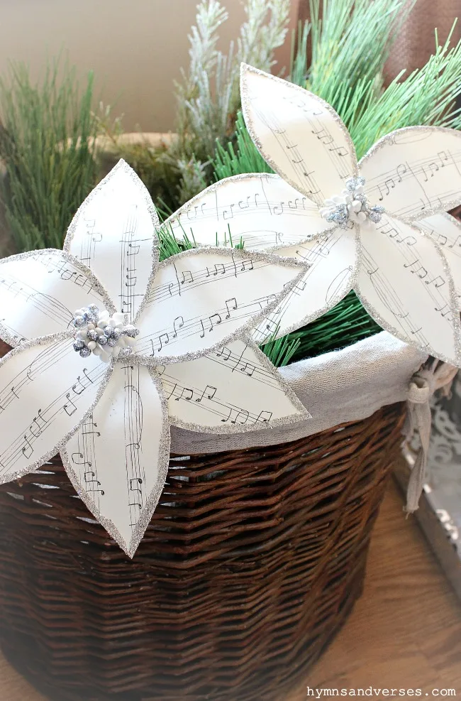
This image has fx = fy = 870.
I'm about to grab the white paper petal at x=122, y=454. How wide is it? No need to be exact.
80 mm.

Along the viewing direction, how far away is the knotted fabric tie at x=423, y=420? No need to be exact.
827 mm.

Between the two, the knotted fabric tie at x=423, y=420 and the glittered flower center at x=103, y=334, which is the larger?
The knotted fabric tie.

